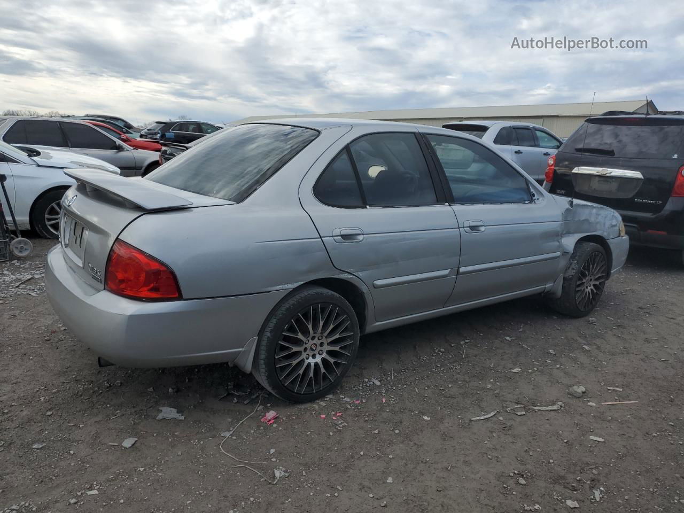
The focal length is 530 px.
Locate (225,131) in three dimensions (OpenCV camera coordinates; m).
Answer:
(-0.84, -0.89, 3.80)

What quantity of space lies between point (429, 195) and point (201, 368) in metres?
1.91

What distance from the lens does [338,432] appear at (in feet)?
9.48

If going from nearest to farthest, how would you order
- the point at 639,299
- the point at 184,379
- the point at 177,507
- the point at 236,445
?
the point at 177,507 < the point at 236,445 < the point at 184,379 < the point at 639,299

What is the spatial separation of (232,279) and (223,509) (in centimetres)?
104

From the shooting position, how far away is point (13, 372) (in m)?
3.34

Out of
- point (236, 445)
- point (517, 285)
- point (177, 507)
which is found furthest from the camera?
point (517, 285)

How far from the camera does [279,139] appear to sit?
3314mm

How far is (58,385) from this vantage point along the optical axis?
3207mm

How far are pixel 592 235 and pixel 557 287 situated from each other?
2.02 ft

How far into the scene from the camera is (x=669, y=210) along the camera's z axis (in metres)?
6.18

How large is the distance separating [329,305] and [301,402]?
1.95 feet

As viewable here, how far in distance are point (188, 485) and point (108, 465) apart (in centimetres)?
43

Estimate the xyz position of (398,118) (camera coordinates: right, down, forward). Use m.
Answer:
(3.88, -9.41, 36.19)

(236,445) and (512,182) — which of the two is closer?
(236,445)

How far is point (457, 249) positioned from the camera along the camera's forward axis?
3611mm

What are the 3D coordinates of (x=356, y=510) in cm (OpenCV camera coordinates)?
(6, 111, 232)

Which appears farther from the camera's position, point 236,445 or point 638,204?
point 638,204

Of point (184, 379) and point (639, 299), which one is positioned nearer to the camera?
point (184, 379)

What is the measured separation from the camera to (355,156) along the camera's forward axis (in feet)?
10.8

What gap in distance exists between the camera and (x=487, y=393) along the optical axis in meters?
3.42

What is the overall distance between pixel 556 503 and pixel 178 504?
5.55 ft

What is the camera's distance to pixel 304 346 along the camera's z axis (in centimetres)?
302
